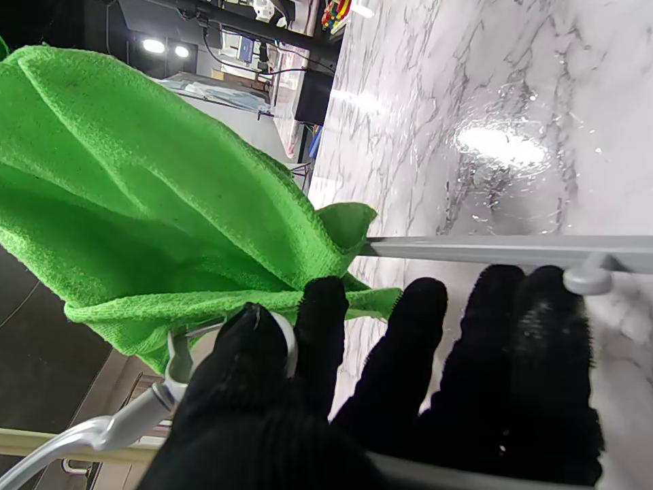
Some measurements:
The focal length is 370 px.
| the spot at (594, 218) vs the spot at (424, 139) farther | spot at (424, 139) |
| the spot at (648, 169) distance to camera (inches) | 6 |
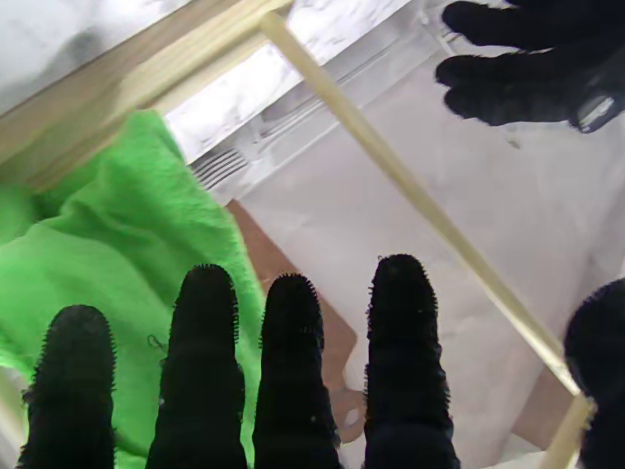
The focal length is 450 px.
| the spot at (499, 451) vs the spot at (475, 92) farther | spot at (499, 451) |
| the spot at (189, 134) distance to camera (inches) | 17 |
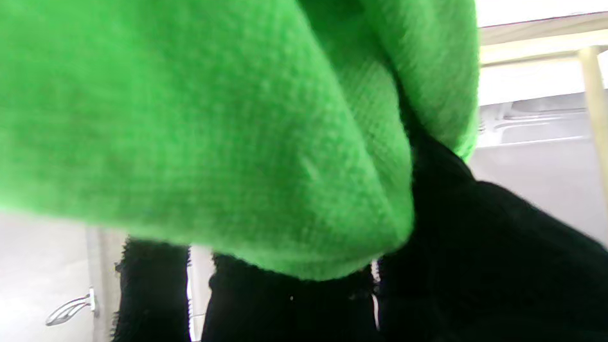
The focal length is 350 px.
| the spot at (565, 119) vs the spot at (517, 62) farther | spot at (565, 119) |
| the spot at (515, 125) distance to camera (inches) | 23 |
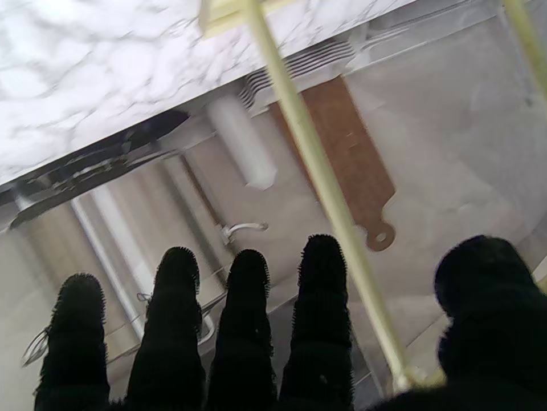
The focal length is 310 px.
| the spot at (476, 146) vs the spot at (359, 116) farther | spot at (476, 146) |
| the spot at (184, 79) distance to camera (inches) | 15 |
